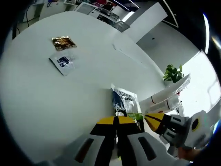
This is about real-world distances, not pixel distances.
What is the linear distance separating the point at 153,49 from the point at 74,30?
312.6 centimetres

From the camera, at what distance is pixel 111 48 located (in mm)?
292

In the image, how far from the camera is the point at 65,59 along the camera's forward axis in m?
0.132

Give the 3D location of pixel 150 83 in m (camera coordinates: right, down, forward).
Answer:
(0.213, 0.004, 0.367)

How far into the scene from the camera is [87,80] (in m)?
0.145

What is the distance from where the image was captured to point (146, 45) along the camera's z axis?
2671 mm

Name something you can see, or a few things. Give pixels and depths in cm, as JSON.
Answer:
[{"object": "white table", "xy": [52, 103], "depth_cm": 8.1}]

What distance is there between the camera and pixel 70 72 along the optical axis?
12.8 cm

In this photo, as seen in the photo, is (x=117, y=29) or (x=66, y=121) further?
(x=117, y=29)

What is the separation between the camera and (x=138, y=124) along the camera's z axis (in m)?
0.140

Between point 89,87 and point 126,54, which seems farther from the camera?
point 126,54

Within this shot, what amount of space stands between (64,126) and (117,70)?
0.205 metres

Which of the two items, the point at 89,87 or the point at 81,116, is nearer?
the point at 81,116

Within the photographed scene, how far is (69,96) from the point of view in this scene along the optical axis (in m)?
0.105

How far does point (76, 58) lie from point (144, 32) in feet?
9.963

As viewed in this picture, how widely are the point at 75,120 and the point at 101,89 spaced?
8.2 cm

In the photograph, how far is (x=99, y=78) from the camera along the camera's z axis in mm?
168

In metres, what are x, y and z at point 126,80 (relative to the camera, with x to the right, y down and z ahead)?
(0.048, -0.007, 0.231)
